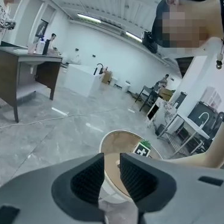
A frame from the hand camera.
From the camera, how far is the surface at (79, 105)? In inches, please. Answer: The surface at (79, 105) sits about 65.9 in away.
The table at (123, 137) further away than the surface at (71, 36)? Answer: No
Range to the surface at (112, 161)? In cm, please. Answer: It's about 79.8 cm away.
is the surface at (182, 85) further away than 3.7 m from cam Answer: No
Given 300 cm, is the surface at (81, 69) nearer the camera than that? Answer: Yes
